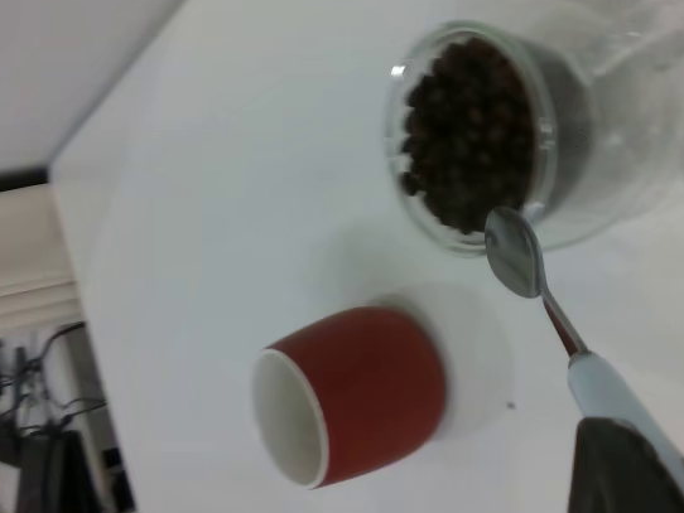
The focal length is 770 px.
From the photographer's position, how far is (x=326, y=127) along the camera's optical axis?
0.478 meters

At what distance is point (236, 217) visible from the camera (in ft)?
1.943

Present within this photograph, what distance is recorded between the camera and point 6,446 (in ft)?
5.944

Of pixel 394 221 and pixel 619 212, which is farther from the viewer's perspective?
pixel 394 221

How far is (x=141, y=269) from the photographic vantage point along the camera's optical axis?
2.511 ft

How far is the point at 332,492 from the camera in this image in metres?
0.567

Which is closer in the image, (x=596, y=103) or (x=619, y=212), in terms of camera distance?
(x=596, y=103)

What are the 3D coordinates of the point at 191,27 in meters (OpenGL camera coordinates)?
(-0.113, 0.173, -0.587)

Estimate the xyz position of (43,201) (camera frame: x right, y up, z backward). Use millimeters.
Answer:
(-359, 67, -942)

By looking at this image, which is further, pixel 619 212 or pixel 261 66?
pixel 261 66

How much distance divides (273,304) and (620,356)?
0.961ft

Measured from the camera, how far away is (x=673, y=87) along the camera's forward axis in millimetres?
297

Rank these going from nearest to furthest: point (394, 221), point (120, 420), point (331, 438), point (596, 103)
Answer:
1. point (596, 103)
2. point (331, 438)
3. point (394, 221)
4. point (120, 420)

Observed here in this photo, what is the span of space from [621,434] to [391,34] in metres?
0.335

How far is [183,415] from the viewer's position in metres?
0.761

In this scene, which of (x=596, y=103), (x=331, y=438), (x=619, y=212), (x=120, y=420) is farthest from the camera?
(x=120, y=420)

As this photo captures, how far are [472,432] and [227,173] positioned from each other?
27.9cm

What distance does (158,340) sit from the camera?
2.523 feet

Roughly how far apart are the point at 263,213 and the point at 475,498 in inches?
9.76

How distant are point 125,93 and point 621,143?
0.510 m

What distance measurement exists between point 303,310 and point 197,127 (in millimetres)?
179

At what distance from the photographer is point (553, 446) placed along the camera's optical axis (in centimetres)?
38.4

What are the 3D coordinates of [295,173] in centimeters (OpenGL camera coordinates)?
(-3.1, 5.6, -51.5)
